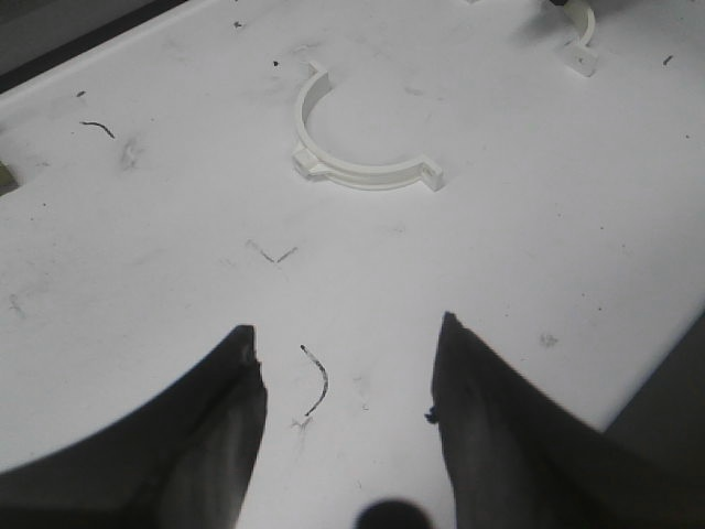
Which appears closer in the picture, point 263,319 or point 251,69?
point 263,319

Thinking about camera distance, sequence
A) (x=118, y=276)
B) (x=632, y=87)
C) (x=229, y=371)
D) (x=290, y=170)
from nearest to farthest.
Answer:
1. (x=229, y=371)
2. (x=118, y=276)
3. (x=290, y=170)
4. (x=632, y=87)

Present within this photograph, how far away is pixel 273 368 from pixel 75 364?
0.12m

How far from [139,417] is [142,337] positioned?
0.895 feet

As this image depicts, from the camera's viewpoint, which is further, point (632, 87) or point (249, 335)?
point (632, 87)

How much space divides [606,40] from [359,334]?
0.35 meters

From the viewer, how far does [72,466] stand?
6.6 cm

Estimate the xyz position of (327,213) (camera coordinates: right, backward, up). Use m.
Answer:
(-0.018, -0.380, 0.019)

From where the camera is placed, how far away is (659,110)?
0.43 meters

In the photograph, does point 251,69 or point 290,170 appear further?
point 251,69

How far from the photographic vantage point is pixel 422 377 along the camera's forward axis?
317mm

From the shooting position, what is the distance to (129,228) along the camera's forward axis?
0.38 metres

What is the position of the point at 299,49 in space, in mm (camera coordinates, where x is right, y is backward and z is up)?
(-47, -472, 166)

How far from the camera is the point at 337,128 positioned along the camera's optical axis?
422 millimetres

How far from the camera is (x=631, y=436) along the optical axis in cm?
29.9

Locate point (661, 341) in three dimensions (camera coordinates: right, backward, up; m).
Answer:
(0.185, -0.328, -0.061)

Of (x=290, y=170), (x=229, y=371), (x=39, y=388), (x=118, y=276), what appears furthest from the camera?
(x=290, y=170)

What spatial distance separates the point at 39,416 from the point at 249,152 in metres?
0.22

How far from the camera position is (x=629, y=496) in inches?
2.44

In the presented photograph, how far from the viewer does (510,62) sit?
46.1cm

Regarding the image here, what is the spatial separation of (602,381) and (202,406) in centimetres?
29.1

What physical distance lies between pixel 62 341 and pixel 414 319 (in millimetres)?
216

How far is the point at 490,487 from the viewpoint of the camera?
0.287 feet
